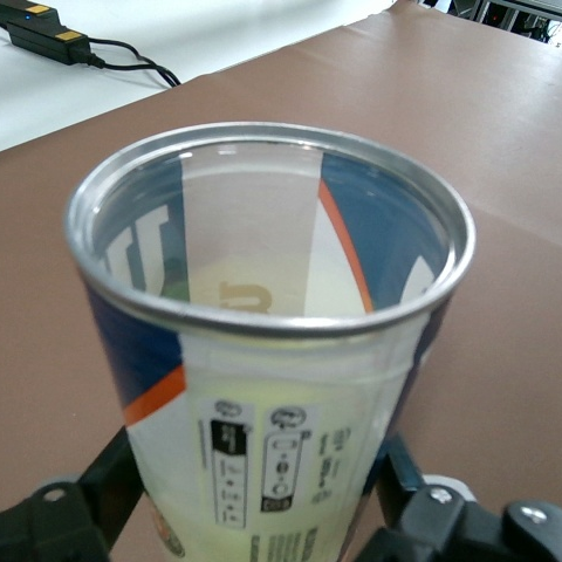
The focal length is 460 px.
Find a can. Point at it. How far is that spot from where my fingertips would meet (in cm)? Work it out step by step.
Where the fingertips would meet: pixel (260, 457), depth ≈ 16.4 cm
Can: pixel (273, 341), depth ≈ 7.9 cm
Forward = object depth − fingertip depth = 7.9 − 16.4 = -8.5 cm
Right of the fingertips ≈ 0.8 cm
Down from the fingertips ≈ -5.3 cm
Total distance = √(forward² + right² + down²) = √((-8.5)² + 0.8² + (-5.3)²) = 10.0 cm
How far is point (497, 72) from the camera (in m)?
0.831
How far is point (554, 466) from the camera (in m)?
0.289
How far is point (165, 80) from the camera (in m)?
0.622
